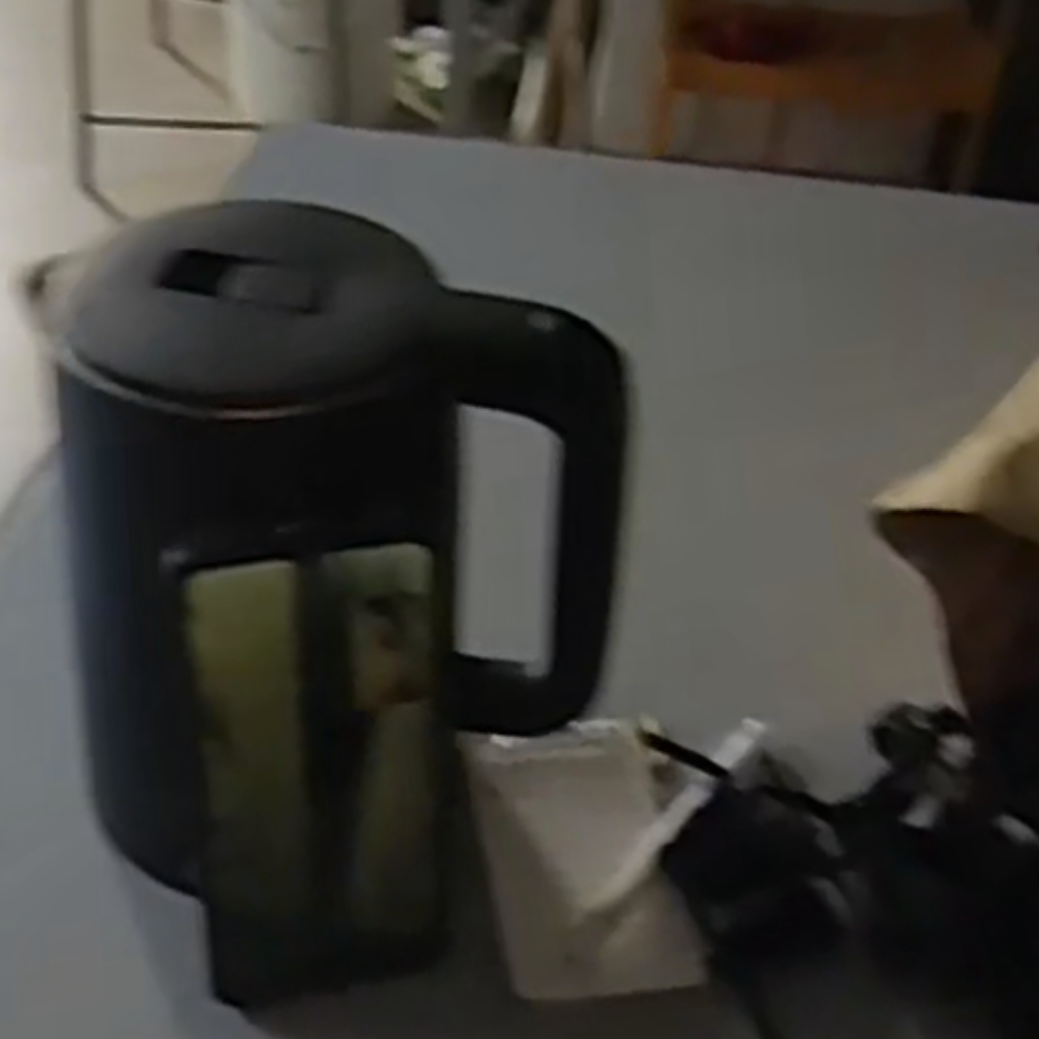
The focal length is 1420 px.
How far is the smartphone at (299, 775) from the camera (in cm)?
43.2
